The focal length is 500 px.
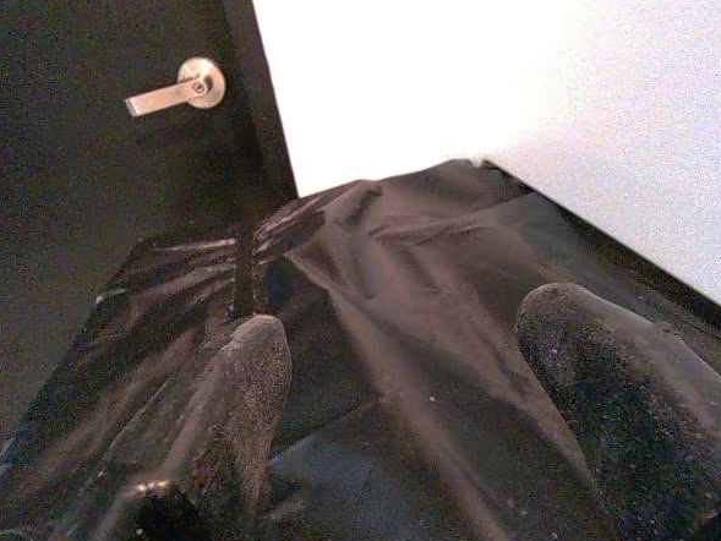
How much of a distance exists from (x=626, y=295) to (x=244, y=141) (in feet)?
1.614

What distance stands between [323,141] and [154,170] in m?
0.226

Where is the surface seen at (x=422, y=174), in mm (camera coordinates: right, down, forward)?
(62, -94, 486)

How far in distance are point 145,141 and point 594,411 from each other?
2.082 feet

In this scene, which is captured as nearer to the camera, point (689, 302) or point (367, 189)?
point (689, 302)

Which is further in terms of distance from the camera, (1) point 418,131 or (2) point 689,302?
(1) point 418,131

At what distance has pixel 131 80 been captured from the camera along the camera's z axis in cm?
57.6

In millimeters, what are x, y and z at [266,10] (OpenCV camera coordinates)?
(-97, -268, 509)

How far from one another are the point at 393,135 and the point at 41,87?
401 mm

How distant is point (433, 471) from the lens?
20.8 centimetres

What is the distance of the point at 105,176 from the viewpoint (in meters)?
0.617

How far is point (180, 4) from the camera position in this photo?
1.831 feet

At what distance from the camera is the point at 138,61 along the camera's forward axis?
0.570 metres

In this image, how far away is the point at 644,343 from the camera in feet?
0.236

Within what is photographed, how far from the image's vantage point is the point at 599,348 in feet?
0.253

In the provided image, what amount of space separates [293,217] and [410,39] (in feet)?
0.831

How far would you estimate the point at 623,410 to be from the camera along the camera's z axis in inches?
2.83

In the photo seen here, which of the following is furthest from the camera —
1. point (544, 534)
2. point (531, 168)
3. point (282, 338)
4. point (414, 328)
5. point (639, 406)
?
point (531, 168)

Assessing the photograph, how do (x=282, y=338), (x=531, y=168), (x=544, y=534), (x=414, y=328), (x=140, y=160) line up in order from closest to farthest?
(x=282, y=338), (x=544, y=534), (x=414, y=328), (x=531, y=168), (x=140, y=160)

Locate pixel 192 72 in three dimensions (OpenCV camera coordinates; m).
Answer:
(-0.199, -0.235, 0.590)

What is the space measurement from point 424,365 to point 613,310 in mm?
183

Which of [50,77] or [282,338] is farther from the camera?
[50,77]

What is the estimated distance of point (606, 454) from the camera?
7.6cm
